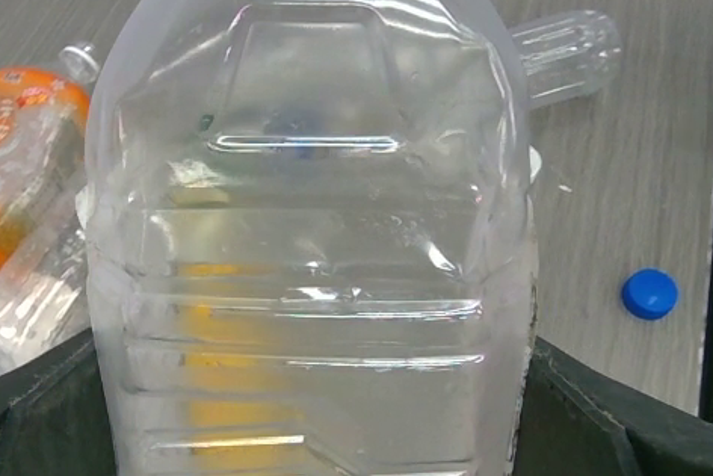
To slide the blue cap at x=650, y=290 away from the centre of the photo, which side of it should I push, right or left? Format: JSON
Answer: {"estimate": "left"}
Which side edge, right or left, could the blue cap at x=650, y=290 reach with the shorter sideways trip? Format: JSON
Answer: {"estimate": "right"}
